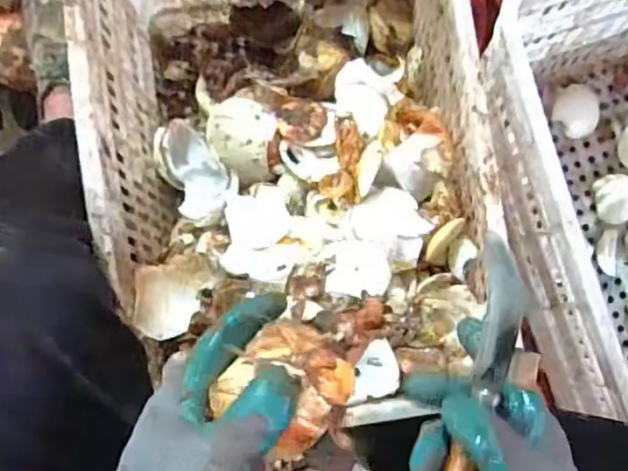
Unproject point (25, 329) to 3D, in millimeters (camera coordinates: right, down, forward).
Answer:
(-171, 60, 388)

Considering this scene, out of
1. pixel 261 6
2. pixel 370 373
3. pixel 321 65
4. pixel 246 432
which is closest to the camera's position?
pixel 246 432

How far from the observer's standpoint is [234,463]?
307mm

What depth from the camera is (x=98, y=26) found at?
63.6cm

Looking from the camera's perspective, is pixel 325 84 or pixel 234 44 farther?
pixel 234 44

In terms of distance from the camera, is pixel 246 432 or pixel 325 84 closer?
pixel 246 432

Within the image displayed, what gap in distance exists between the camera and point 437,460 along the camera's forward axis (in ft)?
1.170

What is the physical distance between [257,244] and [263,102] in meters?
0.175

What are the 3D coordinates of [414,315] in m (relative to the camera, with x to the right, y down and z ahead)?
(0.100, 0.080, 0.575)

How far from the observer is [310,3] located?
800mm

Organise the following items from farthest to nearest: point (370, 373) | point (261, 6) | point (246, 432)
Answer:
point (261, 6) > point (370, 373) > point (246, 432)

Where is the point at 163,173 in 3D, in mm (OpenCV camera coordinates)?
(-163, -64, 724)

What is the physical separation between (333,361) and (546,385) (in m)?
0.537

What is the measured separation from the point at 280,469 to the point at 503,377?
1.583 ft

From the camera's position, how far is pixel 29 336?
0.390 meters

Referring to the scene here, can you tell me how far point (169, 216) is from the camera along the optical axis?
74.0 cm

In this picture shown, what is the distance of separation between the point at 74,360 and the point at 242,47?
0.528 metres

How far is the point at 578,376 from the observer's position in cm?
62.2

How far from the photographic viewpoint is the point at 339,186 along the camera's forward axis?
2.165ft

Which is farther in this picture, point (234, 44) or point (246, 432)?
point (234, 44)

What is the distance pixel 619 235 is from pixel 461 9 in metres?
0.410

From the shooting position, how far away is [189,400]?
1.178ft

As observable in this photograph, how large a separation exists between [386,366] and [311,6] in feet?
1.575
